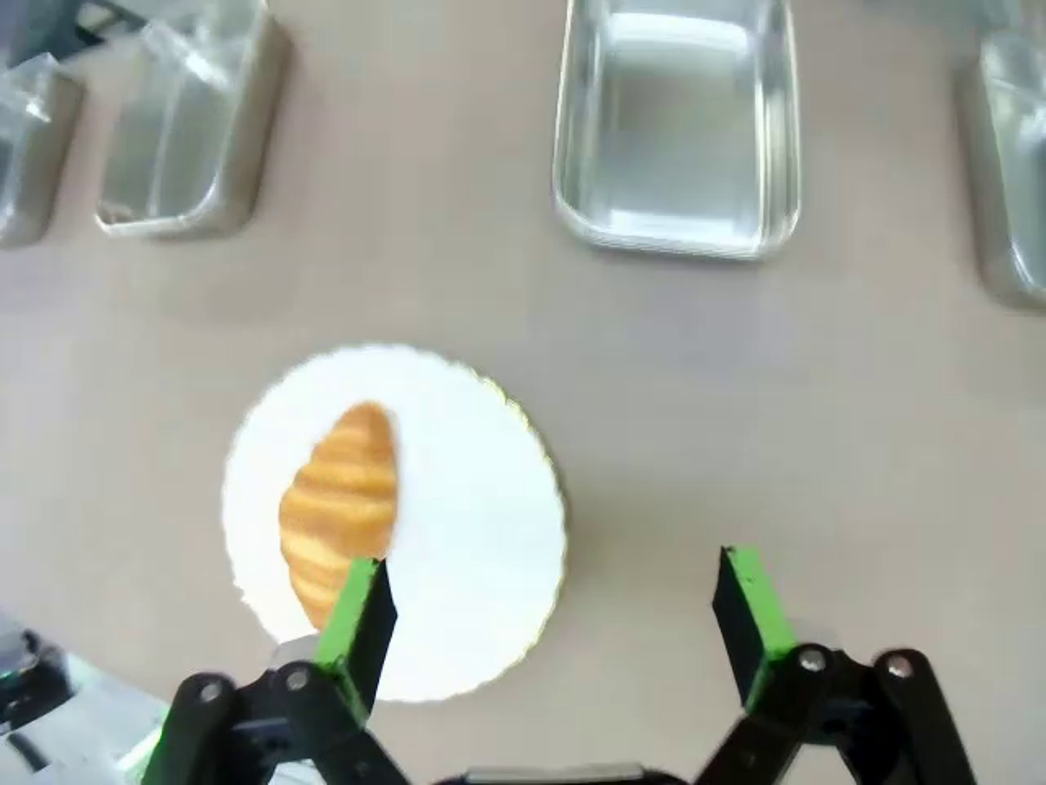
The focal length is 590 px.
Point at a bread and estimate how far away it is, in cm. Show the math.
Location: (339, 502)
Endpoints: (297, 474), (386, 549)
Size in pixels = √((386 - 297)² + (549 - 474)²) = 116 px
Physical size ≈ 6.8 cm
Distance from the camera = focal length · physical size / size in pixels = 590 · 6.8 / 116 = 34.6 cm
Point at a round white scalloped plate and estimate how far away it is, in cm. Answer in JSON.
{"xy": [478, 555], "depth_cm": 33.4}
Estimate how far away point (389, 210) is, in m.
0.35
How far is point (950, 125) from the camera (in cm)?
28.9
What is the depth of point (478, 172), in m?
0.34
